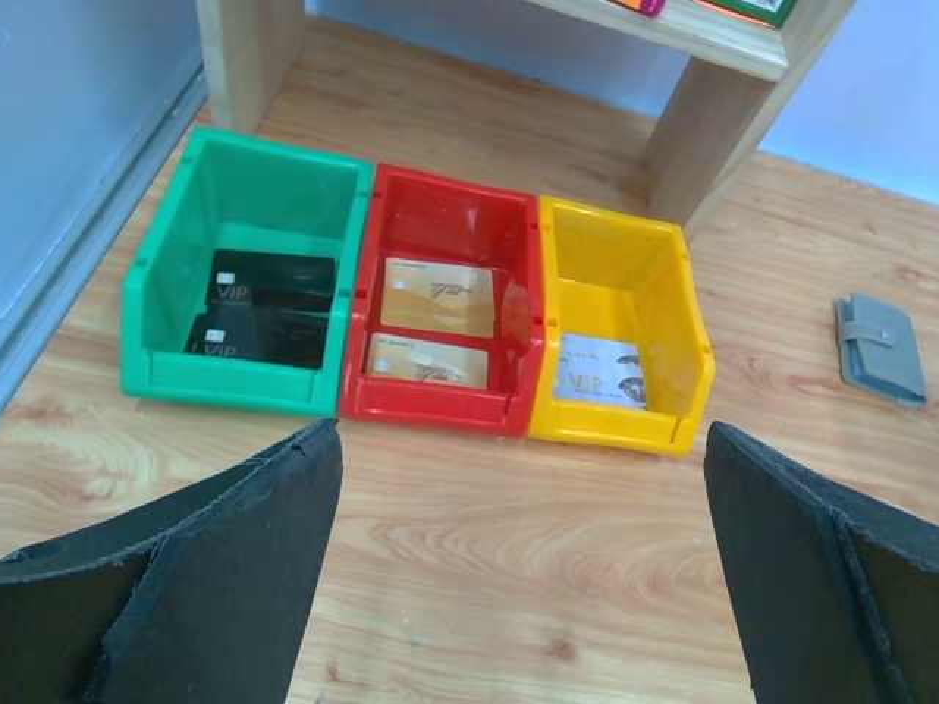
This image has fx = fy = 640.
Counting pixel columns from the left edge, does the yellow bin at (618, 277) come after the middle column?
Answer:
yes
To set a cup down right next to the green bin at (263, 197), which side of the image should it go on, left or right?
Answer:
left
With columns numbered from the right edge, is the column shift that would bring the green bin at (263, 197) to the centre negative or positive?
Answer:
negative
